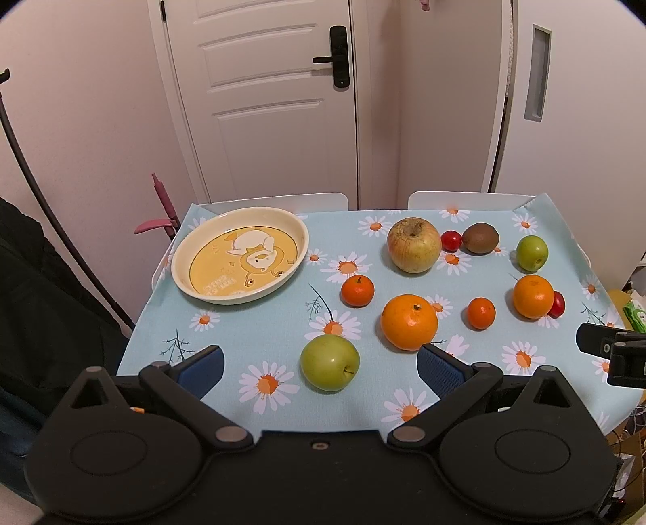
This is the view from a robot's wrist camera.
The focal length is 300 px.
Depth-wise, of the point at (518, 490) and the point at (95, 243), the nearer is the point at (518, 490).
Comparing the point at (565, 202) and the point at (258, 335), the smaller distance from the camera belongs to the point at (258, 335).
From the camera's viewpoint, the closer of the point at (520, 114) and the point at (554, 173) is the point at (520, 114).
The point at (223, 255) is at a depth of 44.5 cm.
